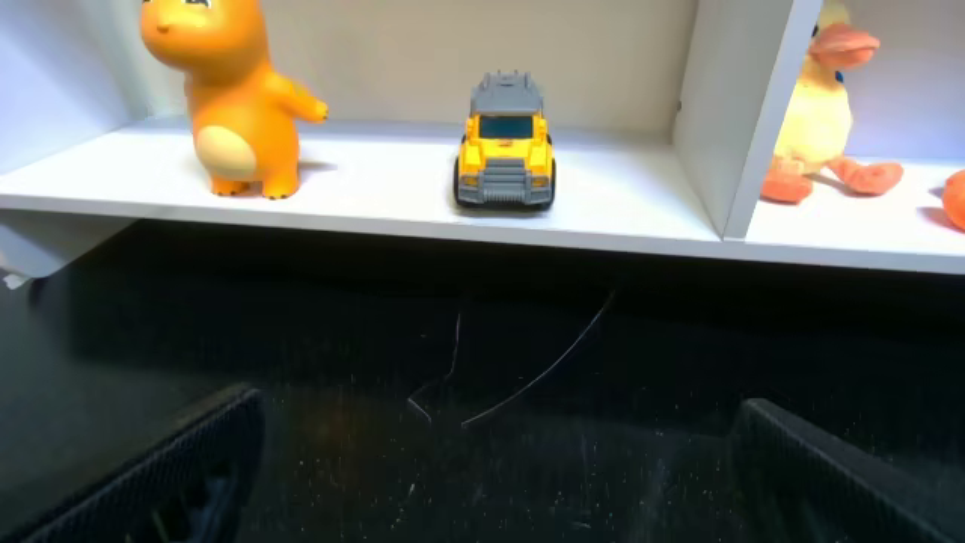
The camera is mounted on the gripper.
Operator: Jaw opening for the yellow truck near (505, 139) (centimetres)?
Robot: 5.2 cm
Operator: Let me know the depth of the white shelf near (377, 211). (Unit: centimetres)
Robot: 31.3 cm
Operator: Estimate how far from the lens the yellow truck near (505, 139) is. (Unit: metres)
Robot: 0.286 m
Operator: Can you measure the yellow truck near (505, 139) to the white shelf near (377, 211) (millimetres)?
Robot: 93 mm
